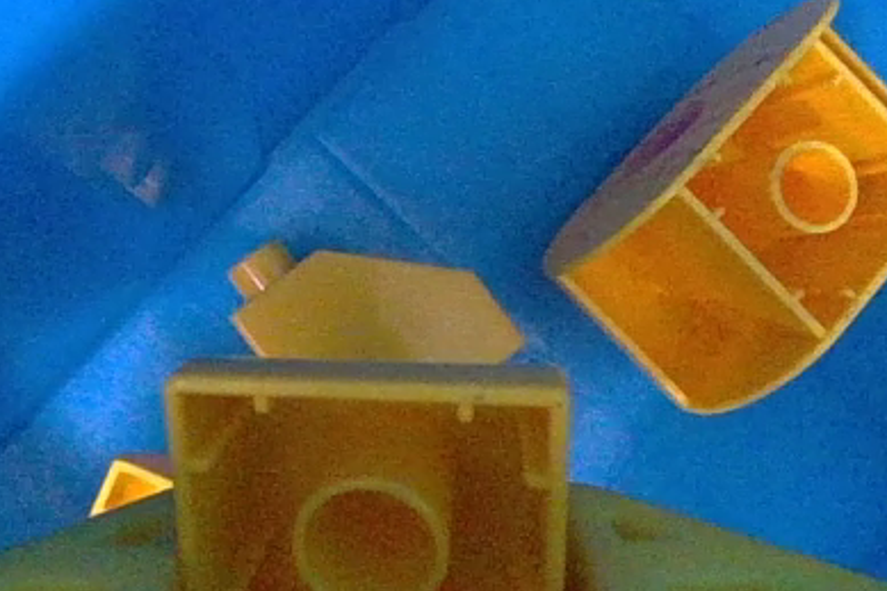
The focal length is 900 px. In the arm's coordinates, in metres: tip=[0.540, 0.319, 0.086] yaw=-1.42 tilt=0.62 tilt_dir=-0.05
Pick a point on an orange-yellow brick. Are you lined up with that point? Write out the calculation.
Orange-yellow brick: pixel (370, 532)
Spot straight below the gripper: (381, 530)
Error right in the picture ≈ -0.003 m
Error up in the picture ≈ 0.002 m
Picture right, in the arm's axes = (cos(yaw), sin(yaw)) = (cos(-1.42), sin(-1.42)) = (0.150, -0.989)
Picture up, in the arm's axes = (-sin(yaw), cos(yaw)) = (0.989, 0.150)
Move = error right · picture right + error up · picture up = -0.003 · (0.150, -0.989) + 0.002 · (0.989, 0.150) = (0.002, 0.003) m
New position = tip + move = (0.540, 0.319) + (0.002, 0.003) = (0.542, 0.322) m
Length of the move = √(0.002² + 0.003²) = 0.004 m
Lined up (within 0.02 m)? 0.004 < 0.02, so yes
